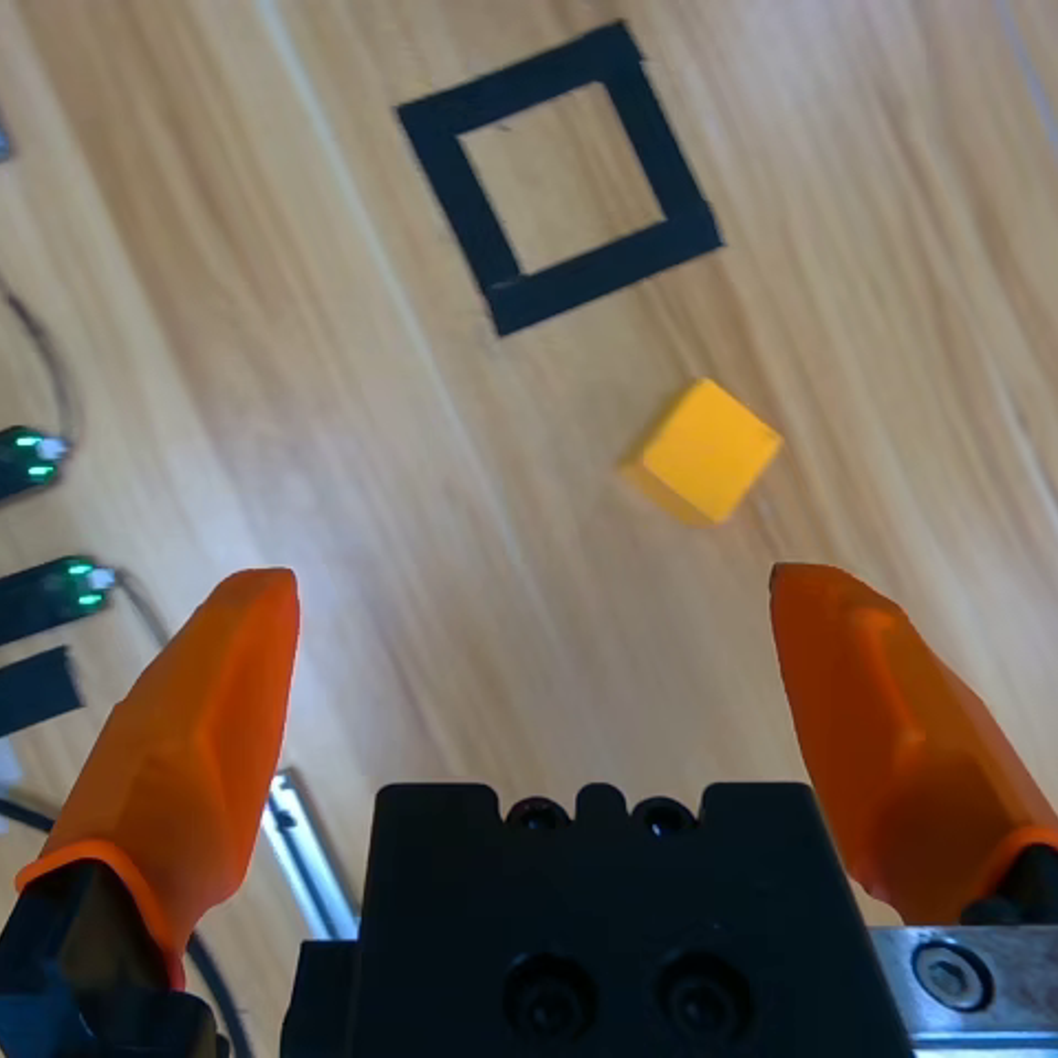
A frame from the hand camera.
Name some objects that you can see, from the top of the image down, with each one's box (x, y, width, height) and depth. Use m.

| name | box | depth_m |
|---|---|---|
| black tape square | [399, 22, 324, 313] | 0.343 |
| black tape strip | [399, 22, 242, 115] | 0.350 |
| black tape strip | [606, 64, 104, 154] | 0.351 |
| black tape strip | [406, 121, 114, 172] | 0.345 |
| black tape strip | [485, 212, 236, 123] | 0.350 |
| orange cube | [622, 379, 160, 146] | 0.312 |
| metal rail | [262, 769, 97, 172] | 0.331 |

